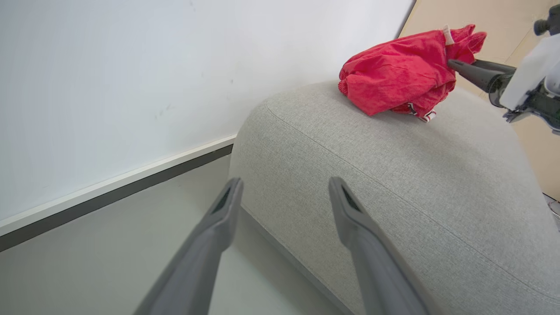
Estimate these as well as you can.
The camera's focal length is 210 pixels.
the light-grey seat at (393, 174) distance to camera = 298 millimeters
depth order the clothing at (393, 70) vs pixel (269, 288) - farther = pixel (269, 288)
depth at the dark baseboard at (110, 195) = 493 millimeters
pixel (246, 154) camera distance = 404 millimeters
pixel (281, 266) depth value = 506 millimeters
